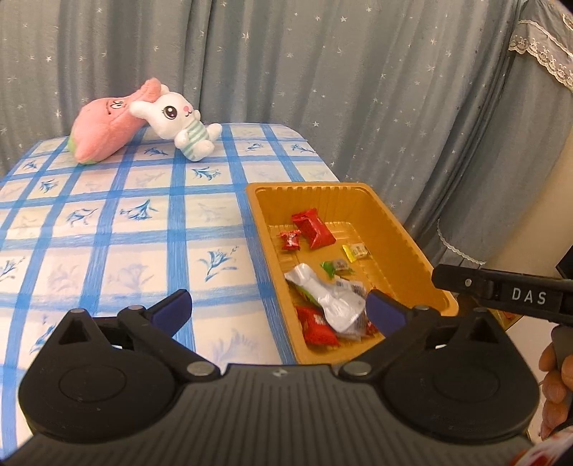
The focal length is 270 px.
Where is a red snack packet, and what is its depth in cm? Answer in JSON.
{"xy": [309, 224], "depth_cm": 39.7}
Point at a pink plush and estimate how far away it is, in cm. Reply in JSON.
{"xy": [104, 125], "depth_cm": 41.6}
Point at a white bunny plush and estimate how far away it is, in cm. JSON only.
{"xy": [172, 117], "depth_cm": 44.3}
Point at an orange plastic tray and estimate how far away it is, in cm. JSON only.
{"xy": [396, 267], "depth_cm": 35.9}
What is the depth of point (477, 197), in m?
0.934
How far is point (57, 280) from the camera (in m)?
0.265
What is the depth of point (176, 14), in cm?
45.9
